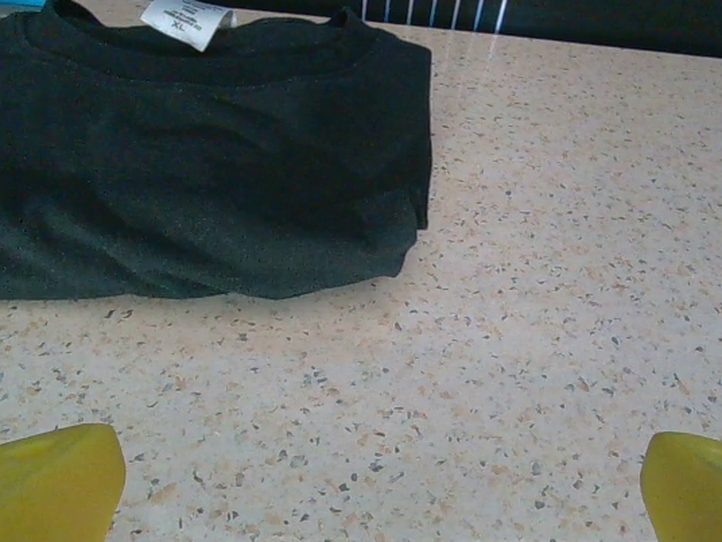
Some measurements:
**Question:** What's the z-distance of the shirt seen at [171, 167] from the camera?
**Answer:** Around 202 millimetres.

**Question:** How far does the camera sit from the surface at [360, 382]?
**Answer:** It's 190 millimetres away.

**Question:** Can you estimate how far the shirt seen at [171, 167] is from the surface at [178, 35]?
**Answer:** Roughly 75 millimetres in a straight line.

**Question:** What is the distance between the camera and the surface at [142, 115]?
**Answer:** The depth is 220 millimetres.

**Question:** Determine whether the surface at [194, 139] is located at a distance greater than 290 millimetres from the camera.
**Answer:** no

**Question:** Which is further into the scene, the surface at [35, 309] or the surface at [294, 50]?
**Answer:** The more distant is the surface at [294, 50].

